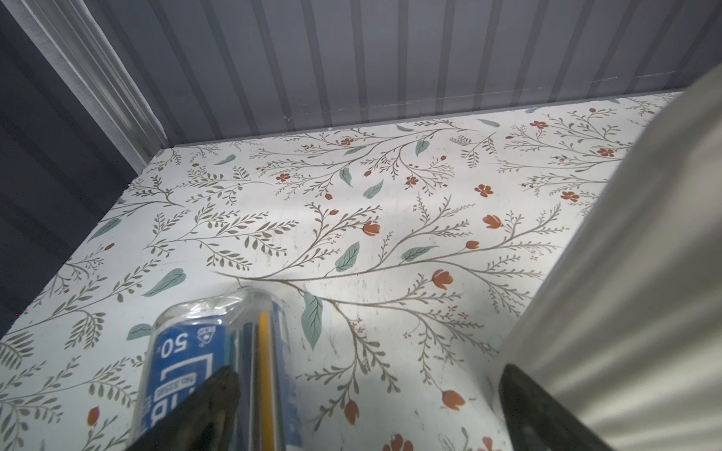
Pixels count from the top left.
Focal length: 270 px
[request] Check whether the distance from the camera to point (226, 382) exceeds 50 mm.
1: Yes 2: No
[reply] 1
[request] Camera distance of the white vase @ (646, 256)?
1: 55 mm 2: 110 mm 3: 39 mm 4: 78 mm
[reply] 1
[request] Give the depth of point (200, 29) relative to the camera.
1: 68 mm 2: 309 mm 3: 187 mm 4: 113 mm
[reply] 2
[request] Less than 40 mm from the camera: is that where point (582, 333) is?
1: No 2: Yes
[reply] 1
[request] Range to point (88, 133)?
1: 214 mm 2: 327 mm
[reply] 2
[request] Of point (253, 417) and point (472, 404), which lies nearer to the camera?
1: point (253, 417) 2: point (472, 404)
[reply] 1
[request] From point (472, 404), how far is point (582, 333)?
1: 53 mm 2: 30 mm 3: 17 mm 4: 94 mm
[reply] 4
